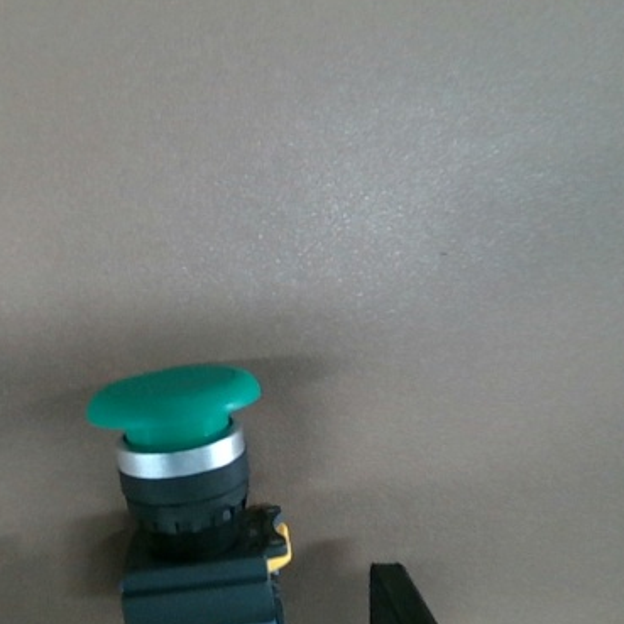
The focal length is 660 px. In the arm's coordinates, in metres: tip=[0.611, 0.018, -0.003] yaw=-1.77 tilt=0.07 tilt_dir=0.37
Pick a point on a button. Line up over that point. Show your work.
Button: at (183, 508)
Where the gripper would land: (177, 577)
Error right in the picture ≈ 0.004 m
Error up in the picture ≈ 0.024 m
Picture right, in the arm's axes = (cos(yaw), sin(yaw)) = (cos(-1.77), sin(-1.77)) = (-0.198, -0.980)
Picture up, in the arm's axes = (-sin(yaw), cos(yaw)) = (0.980, -0.198)
Move = error right * picture right + error up * picture up = 0.004 * (-0.198, -0.980) + 0.024 * (0.980, -0.198) = (0.023, -0.009) m
New position = tip + move = (0.611, 0.018) + (0.023, -0.009) = (0.634, 0.009) m
Distance to move = sqrt(0.023^2 + (-0.009)^2) = 0.025 m
Lined up to begin with (within 0.02 m)? 0.025 >= 0.02, so no
